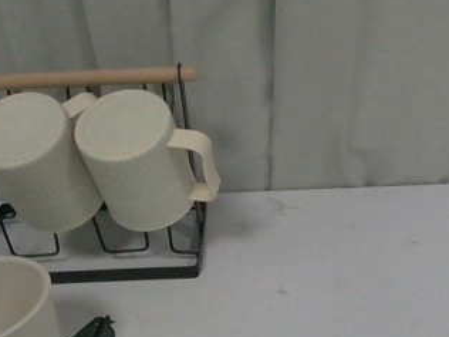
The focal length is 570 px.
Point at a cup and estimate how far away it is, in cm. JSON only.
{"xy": [22, 137], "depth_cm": 41.7}
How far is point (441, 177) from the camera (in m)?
0.63
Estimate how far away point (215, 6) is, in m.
0.50
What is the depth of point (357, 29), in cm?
51.7
